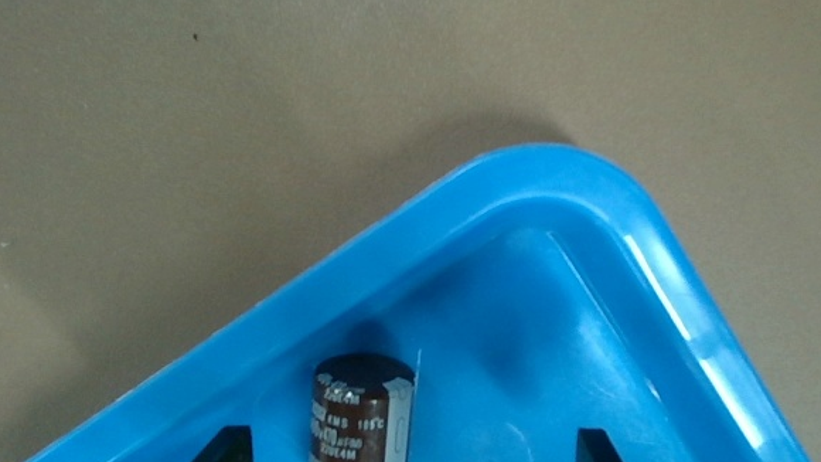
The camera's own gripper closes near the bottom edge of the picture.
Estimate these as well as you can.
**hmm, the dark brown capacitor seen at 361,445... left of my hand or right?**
left

